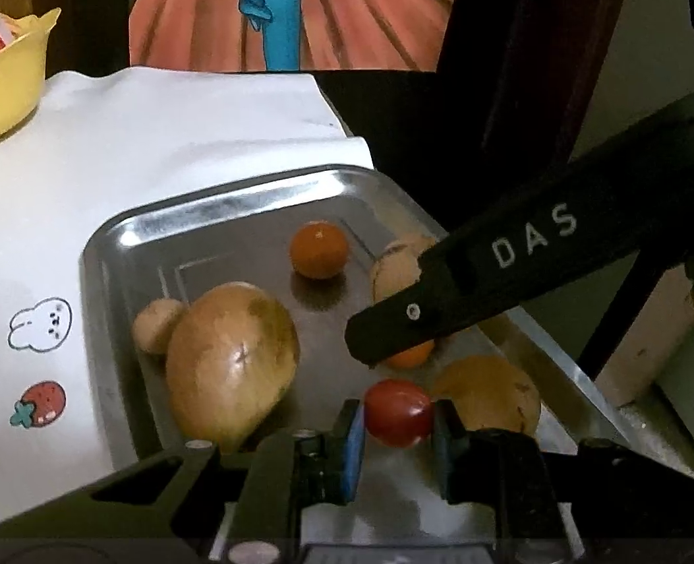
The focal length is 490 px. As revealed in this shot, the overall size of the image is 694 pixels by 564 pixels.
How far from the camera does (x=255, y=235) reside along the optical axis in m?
0.300

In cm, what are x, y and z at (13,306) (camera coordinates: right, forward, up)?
(-19.6, 23.7, -1.3)

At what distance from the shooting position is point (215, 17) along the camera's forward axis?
72.5 cm

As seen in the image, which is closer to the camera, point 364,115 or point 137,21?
point 137,21

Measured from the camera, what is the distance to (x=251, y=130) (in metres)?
0.428

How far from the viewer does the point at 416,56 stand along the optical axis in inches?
35.47

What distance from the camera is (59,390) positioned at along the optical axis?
0.201 m

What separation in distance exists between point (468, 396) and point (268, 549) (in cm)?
13.1

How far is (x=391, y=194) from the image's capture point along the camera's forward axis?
0.321 m

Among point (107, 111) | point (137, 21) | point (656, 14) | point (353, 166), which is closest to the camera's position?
point (353, 166)

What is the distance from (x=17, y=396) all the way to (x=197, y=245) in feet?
0.460

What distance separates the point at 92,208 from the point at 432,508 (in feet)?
0.963

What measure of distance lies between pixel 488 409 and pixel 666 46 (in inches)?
26.59

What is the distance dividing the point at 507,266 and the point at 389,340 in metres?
0.064

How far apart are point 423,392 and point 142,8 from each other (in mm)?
801

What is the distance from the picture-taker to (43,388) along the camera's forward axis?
7.93 inches

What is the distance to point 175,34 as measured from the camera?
721 millimetres

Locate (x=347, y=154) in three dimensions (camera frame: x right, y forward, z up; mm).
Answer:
(-1, 384, 103)

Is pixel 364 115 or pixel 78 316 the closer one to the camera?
pixel 78 316

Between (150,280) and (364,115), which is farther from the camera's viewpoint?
(364,115)

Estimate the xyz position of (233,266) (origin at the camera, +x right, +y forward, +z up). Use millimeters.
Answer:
(-66, 277, 9)

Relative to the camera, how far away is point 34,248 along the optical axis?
0.277 meters

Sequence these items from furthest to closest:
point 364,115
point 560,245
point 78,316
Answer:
1. point 364,115
2. point 78,316
3. point 560,245
